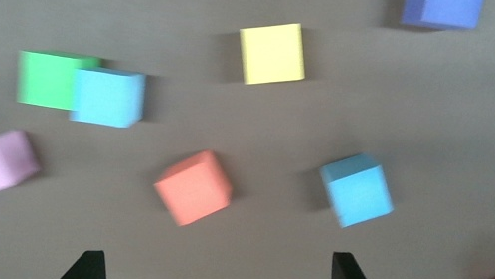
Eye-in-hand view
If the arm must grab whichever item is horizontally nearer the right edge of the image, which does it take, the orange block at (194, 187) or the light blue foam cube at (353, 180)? the light blue foam cube
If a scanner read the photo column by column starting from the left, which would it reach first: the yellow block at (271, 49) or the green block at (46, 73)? the green block
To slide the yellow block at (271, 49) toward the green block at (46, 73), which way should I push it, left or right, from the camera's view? left
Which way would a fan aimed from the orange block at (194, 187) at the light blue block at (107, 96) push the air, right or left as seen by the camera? left
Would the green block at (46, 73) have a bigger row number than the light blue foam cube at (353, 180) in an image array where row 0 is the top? no
